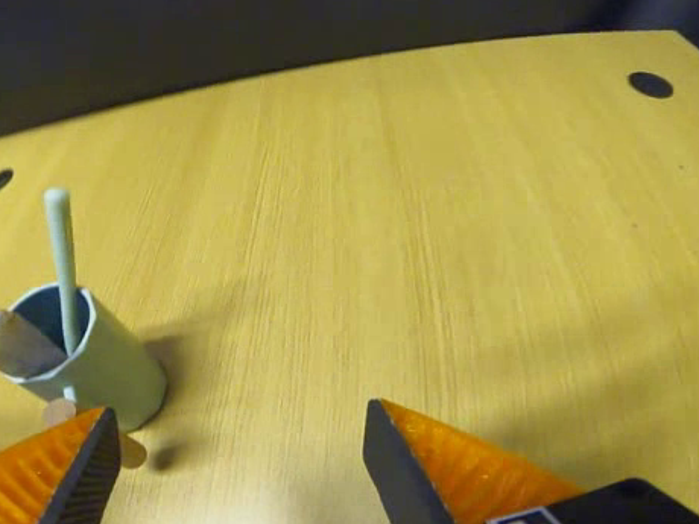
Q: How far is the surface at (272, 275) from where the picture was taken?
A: 34.6 centimeters.
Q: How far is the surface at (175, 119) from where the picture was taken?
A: 51.3 centimeters.
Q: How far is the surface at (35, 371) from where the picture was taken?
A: 19.9 centimeters.
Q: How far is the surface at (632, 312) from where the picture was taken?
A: 28.1 centimeters.
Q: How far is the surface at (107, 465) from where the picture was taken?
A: 11.7 centimeters.
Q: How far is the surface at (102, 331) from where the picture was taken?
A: 22.5 centimeters.
